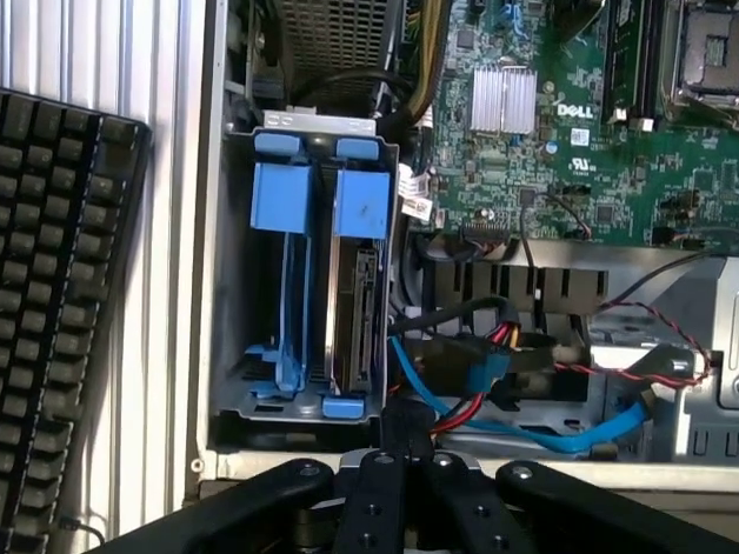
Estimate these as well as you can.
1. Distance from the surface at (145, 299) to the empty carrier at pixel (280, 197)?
about 209 mm
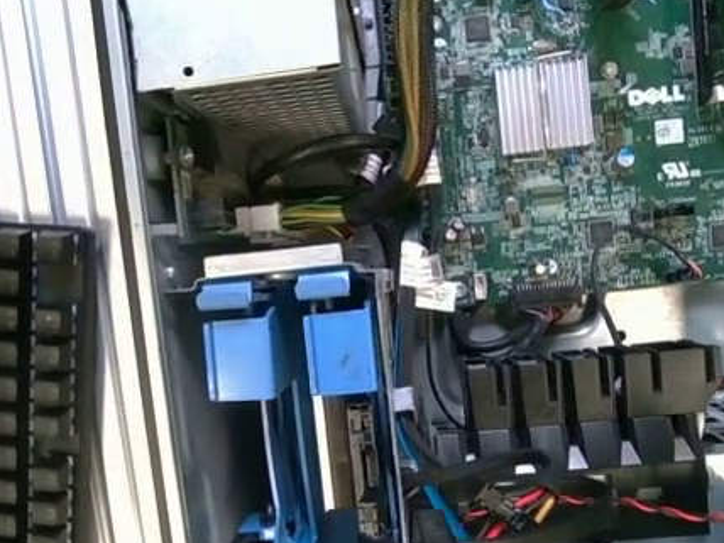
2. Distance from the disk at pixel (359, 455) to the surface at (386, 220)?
about 141 mm
